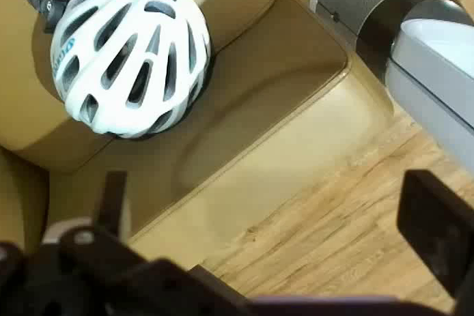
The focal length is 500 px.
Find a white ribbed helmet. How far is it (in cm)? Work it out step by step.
Location: (130, 52)
Opposite edges: (53, 73), (209, 36)
Span in pixels = √((209 - 53)² + (73 - 36)²) = 160 px
Physical span ≈ 20.7 cm
Distance from the camera = focal length × physical span / span in pixels = 500 × 20.7 / 160 = 64.7 cm
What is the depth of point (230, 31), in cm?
70.8
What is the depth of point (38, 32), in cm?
69.1
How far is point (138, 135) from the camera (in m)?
0.71
